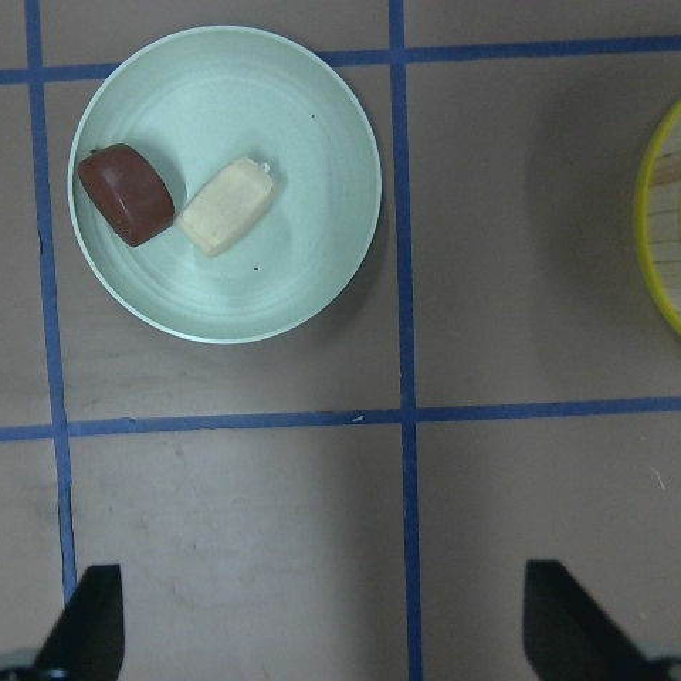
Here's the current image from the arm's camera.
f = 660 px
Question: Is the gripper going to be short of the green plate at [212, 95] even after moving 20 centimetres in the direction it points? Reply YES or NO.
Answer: YES

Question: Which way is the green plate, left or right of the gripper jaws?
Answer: left

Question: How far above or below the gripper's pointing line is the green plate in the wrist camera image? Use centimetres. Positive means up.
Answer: 19.1

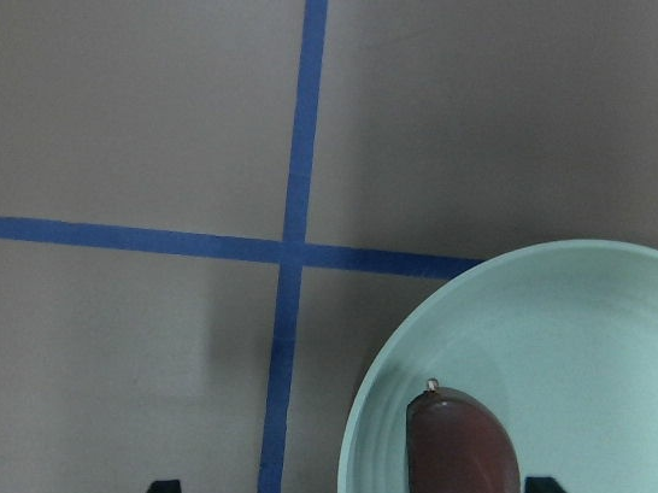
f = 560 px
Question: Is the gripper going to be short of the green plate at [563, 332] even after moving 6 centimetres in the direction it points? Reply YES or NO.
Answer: YES

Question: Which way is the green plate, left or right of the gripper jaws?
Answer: right

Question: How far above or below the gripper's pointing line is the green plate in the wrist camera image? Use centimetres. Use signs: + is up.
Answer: 3.1

